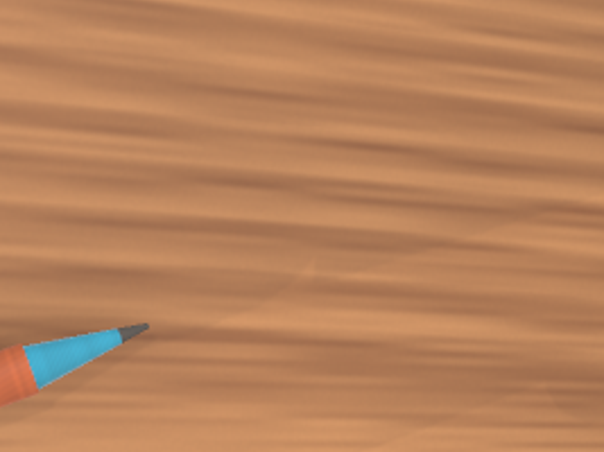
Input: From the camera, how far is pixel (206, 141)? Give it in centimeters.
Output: 13
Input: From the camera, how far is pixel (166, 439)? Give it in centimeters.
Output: 13
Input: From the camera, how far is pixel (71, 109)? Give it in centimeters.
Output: 12
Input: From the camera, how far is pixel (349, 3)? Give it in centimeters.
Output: 13
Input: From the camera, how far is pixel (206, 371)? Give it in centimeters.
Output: 13
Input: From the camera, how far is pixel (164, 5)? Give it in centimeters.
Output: 12
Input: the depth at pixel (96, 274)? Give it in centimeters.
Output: 12
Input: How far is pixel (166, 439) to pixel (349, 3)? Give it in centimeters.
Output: 7
